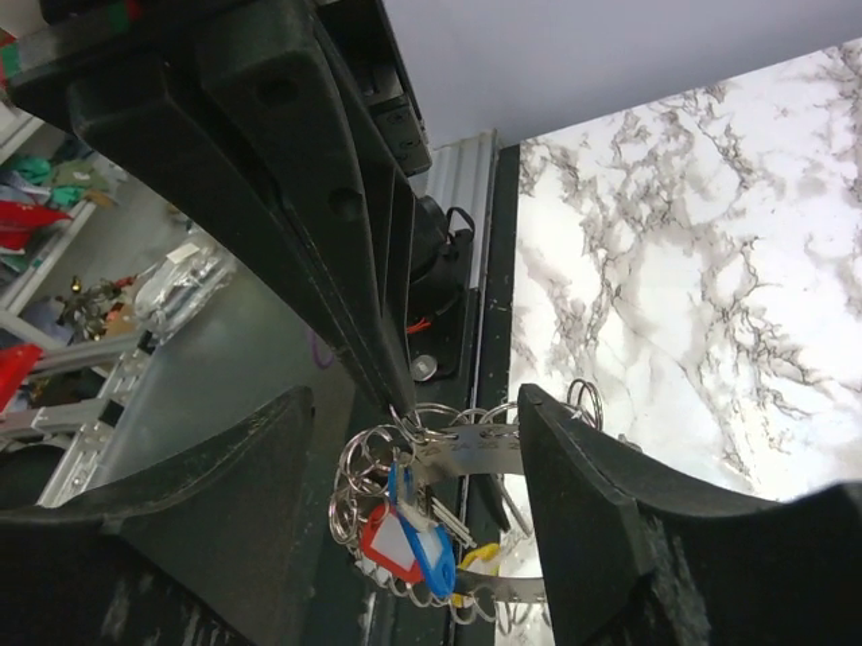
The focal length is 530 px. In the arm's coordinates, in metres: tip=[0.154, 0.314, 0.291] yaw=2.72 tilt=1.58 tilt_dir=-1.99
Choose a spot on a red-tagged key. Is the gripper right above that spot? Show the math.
Red-tagged key: at (384, 544)
Where the gripper would land: (460, 452)
Offset right in the picture ≈ -0.041 m
Offset up in the picture ≈ -0.017 m
Picture right, in the arm's axes = (cos(yaw), sin(yaw)) = (cos(2.72), sin(2.72)) = (-0.912, 0.409)
Picture up, in the arm's axes = (-sin(yaw), cos(yaw)) = (-0.409, -0.912)
Move = offset right · picture right + offset up · picture up = -0.041 · (-0.912, 0.409) + (-0.017) · (-0.409, -0.912) = (0.044, -0.001) m
New position = tip + move = (0.154, 0.314) + (0.044, -0.001) = (0.198, 0.313) m
Length of the move = √(0.044² + (-0.001)²) = 0.044 m
Lined up (within 0.02 m)? 0.044 ≥ 0.02, so no
